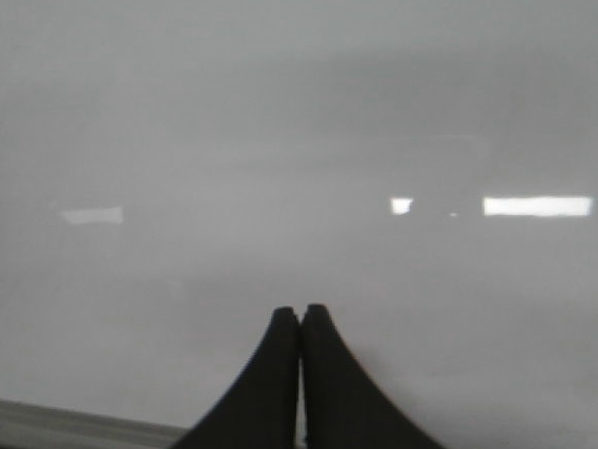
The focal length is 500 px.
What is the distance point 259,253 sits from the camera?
0.204 metres

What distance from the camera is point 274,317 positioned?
0.344 ft

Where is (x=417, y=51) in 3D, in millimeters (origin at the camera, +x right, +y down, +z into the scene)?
(49, -71, 204)

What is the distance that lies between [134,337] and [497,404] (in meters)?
0.142

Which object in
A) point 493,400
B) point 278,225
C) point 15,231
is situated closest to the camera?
point 493,400

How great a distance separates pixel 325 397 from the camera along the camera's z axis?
0.078 metres

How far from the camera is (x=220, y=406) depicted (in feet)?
0.250

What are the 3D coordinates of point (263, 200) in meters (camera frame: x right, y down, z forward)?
(-0.015, -0.010, 0.206)

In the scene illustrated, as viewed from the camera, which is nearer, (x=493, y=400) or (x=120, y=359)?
(x=493, y=400)

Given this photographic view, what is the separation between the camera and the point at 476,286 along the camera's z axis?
0.603ft

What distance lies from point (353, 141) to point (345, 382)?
13.5cm

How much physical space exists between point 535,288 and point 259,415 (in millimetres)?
140

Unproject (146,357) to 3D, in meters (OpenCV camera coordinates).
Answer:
(-0.063, 0.054, 0.209)

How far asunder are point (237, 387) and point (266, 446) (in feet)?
0.058

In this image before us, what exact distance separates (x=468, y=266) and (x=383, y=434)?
0.129m

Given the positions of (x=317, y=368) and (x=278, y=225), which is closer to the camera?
(x=317, y=368)

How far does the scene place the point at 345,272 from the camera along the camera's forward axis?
0.642ft

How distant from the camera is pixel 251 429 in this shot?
0.227 feet

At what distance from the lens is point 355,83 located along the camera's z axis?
0.677ft

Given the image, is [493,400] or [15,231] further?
[15,231]

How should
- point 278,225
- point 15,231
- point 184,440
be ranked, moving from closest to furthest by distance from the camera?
point 184,440 < point 278,225 < point 15,231

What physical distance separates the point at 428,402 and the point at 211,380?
84mm

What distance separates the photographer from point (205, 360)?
204mm
